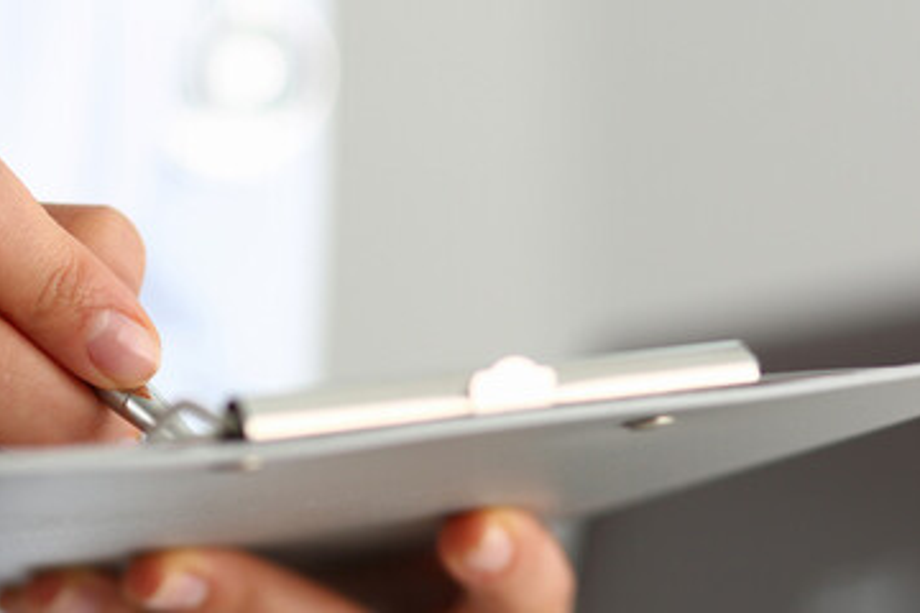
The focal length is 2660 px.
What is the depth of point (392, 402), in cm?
47.3
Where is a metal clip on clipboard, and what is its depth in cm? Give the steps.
Location: (445, 397)
Edge pixels: (108, 402), (757, 361)
Span in pixels = √((757 - 108)² + (402 - 361)²) = 650 px
True span ≈ 11.8 cm
Distance = focal length × true span / span in pixels = 2660 × 11.8 / 650 = 48.3 cm
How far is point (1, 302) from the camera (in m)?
0.552
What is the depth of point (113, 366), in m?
0.542
